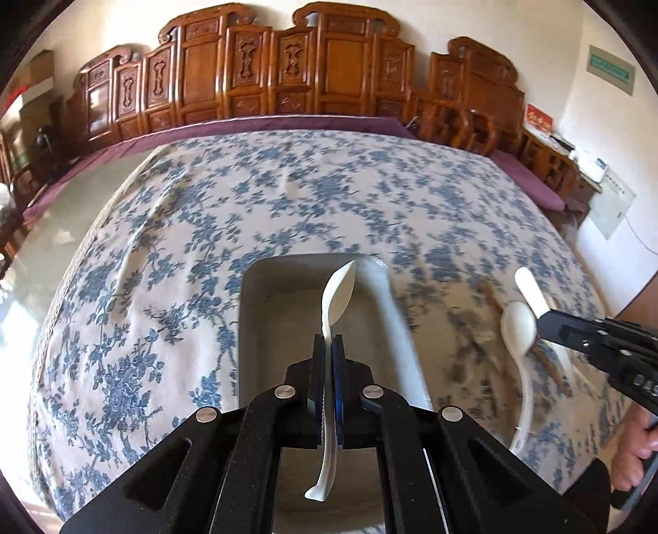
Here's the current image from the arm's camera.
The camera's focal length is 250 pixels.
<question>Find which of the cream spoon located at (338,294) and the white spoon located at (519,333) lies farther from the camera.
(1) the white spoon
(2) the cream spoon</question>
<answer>(1) the white spoon</answer>
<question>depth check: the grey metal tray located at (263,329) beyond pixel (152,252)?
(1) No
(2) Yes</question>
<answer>(1) No</answer>
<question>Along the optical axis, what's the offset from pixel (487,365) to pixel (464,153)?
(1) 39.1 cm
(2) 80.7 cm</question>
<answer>(1) 39.1 cm</answer>
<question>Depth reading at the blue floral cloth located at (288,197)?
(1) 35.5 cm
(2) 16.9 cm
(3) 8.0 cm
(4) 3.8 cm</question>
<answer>(1) 35.5 cm</answer>
